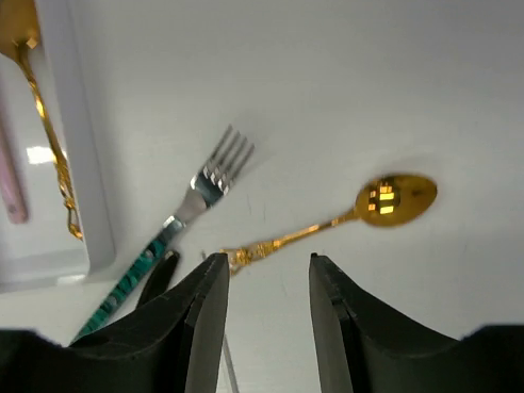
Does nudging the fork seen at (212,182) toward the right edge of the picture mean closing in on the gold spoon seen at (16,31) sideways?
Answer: No.
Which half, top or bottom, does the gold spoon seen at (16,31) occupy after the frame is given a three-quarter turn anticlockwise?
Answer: Top.
